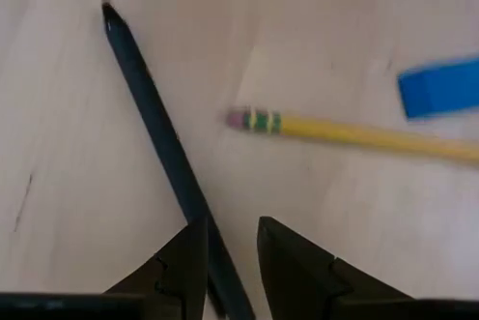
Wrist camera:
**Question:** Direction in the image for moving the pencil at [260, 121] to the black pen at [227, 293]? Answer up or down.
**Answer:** down

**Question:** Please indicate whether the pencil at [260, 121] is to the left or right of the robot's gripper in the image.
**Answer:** right

